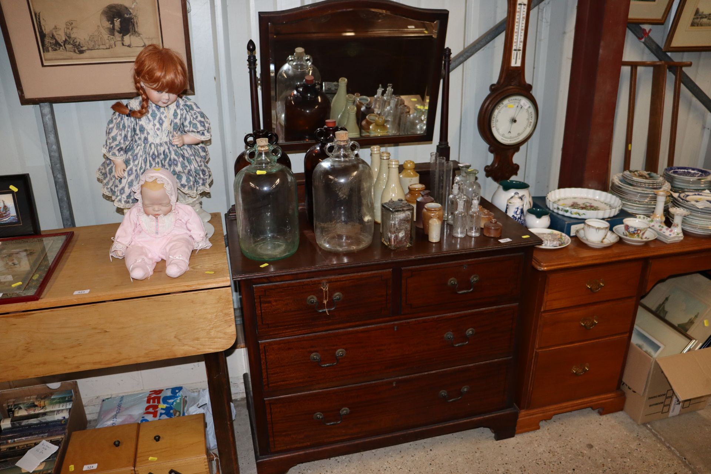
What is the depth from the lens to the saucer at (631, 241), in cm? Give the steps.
Edge pixels: (612, 230), (657, 236)
Physical span across the view ≈ 20.2 cm
Span in pixels = √((657 - 612)² + (236 - 230)²) = 45 px
Focal length ≈ 540 px
Distance from the camera = focal length × physical span / span in pixels = 540 × 20.2 / 45 = 242.4 cm
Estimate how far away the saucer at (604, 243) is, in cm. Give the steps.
Edge pixels: (576, 235), (619, 239)
Physical span across the view ≈ 19.1 cm
Span in pixels = √((619 - 576)² + (239 - 235)²) = 43 px
Distance from the camera = focal length × physical span / span in pixels = 540 × 19.1 / 43 = 239.9 cm
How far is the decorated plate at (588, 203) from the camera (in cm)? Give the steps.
Edge pixels: (546, 199), (621, 207)
Physical span across the view ≈ 36.8 cm
Span in pixels = √((621 - 546)² + (207 - 199)²) = 75 px
Distance from the camera = focal length × physical span / span in pixels = 540 × 36.8 / 75 = 265.0 cm
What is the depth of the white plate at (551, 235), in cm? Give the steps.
Edge pixels: (529, 230), (570, 241)
Physical span across the view ≈ 19.3 cm
Span in pixels = √((570 - 529)² + (241 - 230)²) = 42 px
Distance from the camera = focal length × physical span / span in pixels = 540 × 19.3 / 42 = 248.1 cm
